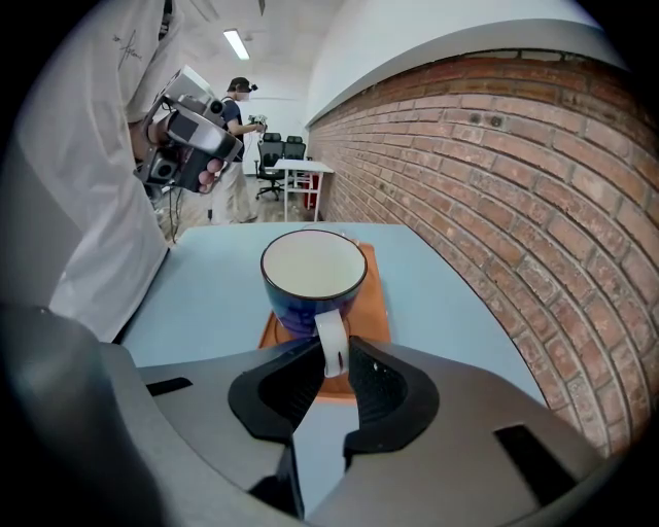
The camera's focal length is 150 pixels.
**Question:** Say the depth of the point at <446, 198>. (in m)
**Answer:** Approximately 0.417 meters.

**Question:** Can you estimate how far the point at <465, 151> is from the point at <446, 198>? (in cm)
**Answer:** Approximately 15.7 centimeters.

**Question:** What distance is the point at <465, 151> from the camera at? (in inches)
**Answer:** Approximately 12.4 inches.

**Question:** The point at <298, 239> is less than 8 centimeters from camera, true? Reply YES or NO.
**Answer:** NO.

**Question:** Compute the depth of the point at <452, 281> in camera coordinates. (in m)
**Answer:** Approximately 0.376 meters.

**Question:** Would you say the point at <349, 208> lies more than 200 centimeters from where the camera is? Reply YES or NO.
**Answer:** NO.

